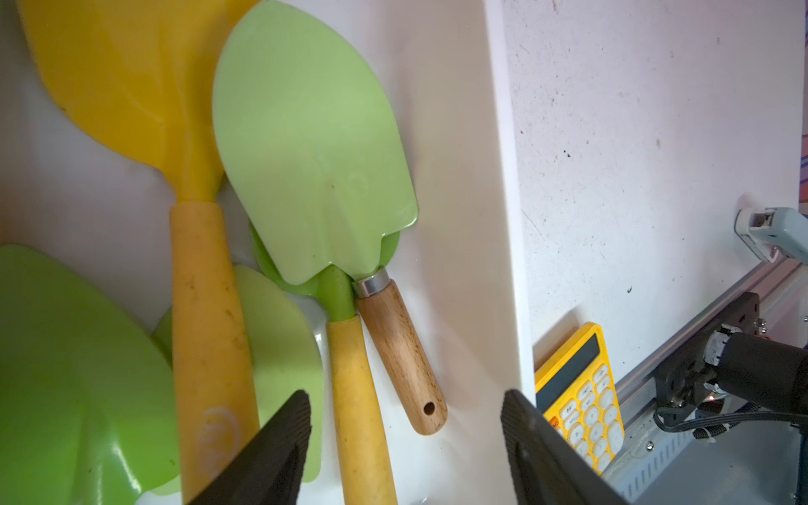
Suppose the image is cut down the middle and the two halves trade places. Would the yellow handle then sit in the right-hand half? yes
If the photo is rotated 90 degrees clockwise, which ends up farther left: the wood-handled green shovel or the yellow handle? the yellow handle
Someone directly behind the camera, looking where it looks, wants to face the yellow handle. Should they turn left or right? left
